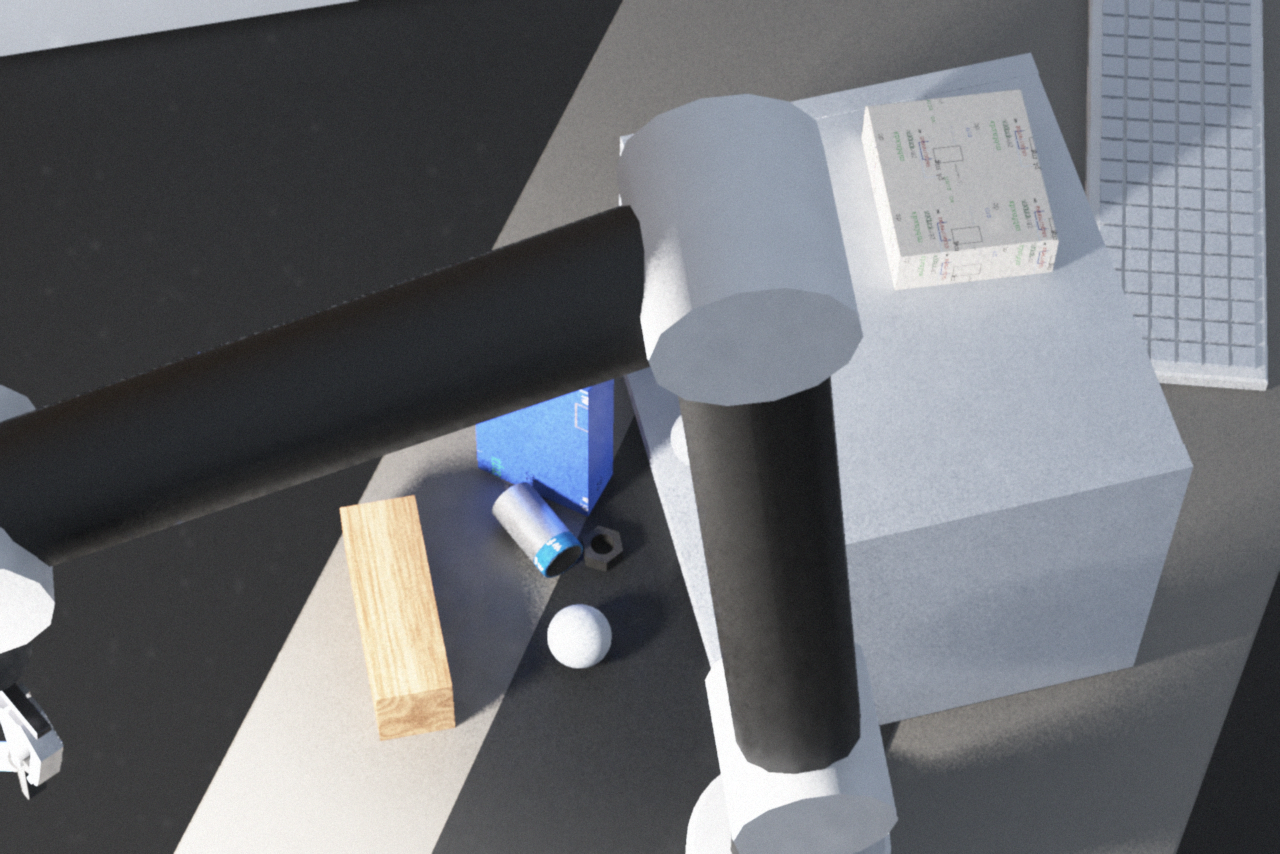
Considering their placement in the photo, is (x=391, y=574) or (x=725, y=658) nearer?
(x=725, y=658)

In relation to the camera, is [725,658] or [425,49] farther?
[425,49]

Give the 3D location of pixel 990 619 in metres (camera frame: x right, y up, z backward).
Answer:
(0.225, -0.123, -2.228)

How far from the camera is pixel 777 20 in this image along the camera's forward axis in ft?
8.613

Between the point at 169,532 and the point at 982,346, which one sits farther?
the point at 169,532

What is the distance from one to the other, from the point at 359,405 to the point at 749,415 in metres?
0.190

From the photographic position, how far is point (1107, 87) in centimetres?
257.6

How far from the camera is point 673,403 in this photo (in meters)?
2.430

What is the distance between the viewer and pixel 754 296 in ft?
5.141

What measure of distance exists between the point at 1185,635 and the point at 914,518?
349 millimetres

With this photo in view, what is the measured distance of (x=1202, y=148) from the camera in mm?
2553

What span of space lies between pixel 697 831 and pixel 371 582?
274mm

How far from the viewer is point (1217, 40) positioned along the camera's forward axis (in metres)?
2.600

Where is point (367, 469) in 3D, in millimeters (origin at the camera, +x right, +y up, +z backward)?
(-247, -38, -3143)

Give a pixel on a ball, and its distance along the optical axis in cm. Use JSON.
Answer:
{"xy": [579, 636], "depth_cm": 230.9}

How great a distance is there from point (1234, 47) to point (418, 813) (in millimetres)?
856

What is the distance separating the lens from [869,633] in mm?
2199

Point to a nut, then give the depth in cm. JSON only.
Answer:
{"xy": [604, 538], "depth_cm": 238.5}

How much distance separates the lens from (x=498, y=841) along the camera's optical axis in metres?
2.277
